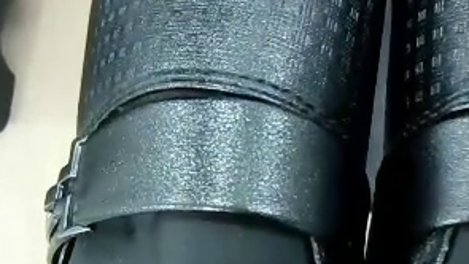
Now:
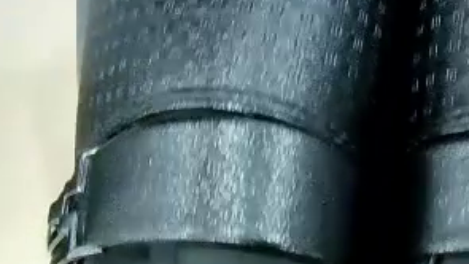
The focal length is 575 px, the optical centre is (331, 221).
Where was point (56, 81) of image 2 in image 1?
out of view
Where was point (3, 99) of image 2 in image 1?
out of view
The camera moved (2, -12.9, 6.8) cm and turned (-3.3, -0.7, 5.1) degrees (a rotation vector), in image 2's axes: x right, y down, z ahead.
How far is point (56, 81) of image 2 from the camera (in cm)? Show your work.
Match in image 1: out of view, so can't triangulate
Depth ≈ 27.4 cm
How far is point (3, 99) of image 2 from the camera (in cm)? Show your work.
Match in image 1: out of view, so can't triangulate
Depth ≈ 27.7 cm
